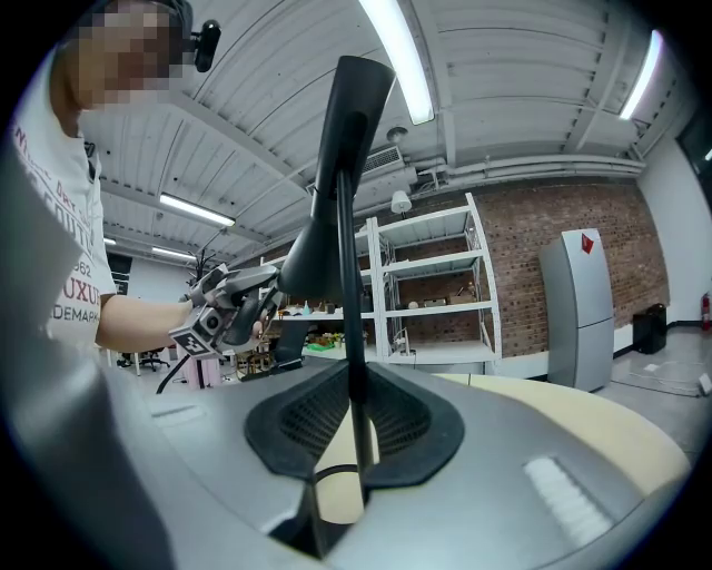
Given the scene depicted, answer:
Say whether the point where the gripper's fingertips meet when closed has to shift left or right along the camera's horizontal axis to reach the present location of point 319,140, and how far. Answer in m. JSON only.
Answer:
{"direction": "left", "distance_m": 0.412}

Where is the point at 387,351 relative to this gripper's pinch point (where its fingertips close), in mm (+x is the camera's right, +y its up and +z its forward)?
(275, -564, 1327)

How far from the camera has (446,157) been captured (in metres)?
1.594

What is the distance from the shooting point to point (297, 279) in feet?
0.628

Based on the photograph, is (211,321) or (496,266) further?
(496,266)

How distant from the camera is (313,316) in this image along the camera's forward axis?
6.362ft

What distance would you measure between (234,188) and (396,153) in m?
2.287

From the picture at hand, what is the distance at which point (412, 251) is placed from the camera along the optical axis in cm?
209.0

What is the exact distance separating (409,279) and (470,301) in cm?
85.5

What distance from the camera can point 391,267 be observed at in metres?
1.533

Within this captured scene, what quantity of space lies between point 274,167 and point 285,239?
1.701m

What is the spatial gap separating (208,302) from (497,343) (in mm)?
1574

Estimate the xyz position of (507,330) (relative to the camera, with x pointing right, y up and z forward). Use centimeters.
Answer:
(167.4, -53.0, 146.9)

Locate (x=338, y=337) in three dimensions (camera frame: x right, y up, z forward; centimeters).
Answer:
(-23.5, -68.2, 200.4)

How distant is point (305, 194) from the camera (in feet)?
7.087

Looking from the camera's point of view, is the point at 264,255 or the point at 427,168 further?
the point at 264,255

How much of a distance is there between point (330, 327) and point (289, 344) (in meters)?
0.878

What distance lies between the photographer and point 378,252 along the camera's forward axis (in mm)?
1598

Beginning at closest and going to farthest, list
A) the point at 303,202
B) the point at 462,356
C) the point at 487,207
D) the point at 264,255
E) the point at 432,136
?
the point at 462,356 → the point at 432,136 → the point at 487,207 → the point at 303,202 → the point at 264,255

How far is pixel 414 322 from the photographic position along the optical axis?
6.506ft

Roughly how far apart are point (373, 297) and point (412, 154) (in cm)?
181.9

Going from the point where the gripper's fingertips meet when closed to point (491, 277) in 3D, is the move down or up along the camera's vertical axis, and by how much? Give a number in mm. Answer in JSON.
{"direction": "up", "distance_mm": 90}

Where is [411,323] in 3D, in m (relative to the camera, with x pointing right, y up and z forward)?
(0.661, -0.507, 2.001)

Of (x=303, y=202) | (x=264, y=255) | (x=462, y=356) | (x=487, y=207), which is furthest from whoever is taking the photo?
(x=264, y=255)

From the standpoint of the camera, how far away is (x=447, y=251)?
187.4 cm

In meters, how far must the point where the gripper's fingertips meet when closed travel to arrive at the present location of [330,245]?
0.120
